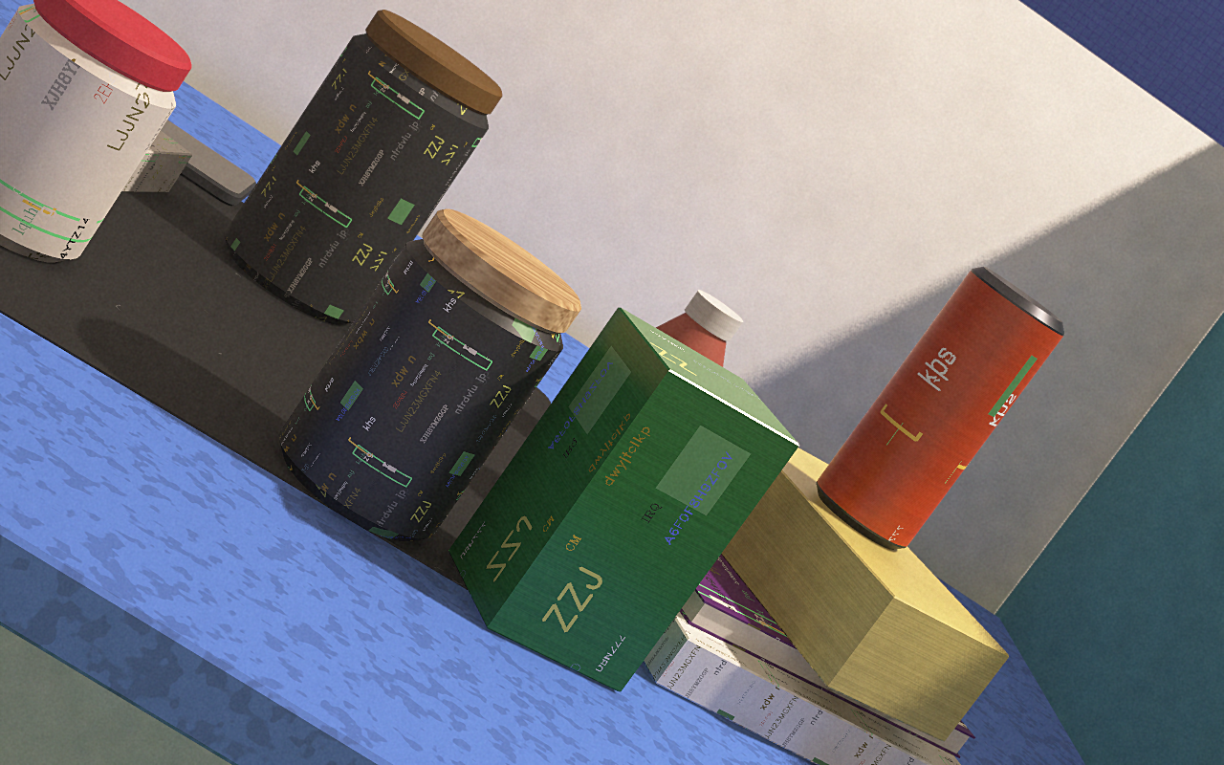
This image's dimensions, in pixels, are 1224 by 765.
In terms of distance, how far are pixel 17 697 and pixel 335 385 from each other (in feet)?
2.719

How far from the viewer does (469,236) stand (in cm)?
91.6

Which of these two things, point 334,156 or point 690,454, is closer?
point 690,454

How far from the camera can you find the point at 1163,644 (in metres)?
1.383

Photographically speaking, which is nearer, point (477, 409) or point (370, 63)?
point (477, 409)

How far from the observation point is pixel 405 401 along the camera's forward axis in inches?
35.80

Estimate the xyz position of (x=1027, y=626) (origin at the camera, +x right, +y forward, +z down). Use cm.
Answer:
(29.0, 157.9, 17.0)

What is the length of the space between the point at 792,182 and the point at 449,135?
47.5 centimetres

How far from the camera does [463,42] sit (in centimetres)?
154.9

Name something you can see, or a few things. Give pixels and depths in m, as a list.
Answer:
- can [939,408]: 1.049 m
- box [862,607]: 1.002 m

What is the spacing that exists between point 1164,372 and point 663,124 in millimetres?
403

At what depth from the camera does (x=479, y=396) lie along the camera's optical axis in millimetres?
914

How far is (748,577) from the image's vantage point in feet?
3.514

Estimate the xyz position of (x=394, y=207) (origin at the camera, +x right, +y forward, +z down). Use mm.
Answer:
(-111, 1160, -89)

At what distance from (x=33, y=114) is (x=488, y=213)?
655 mm

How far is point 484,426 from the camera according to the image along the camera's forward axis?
924mm

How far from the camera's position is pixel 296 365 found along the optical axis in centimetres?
107.9

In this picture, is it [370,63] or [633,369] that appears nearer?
[633,369]
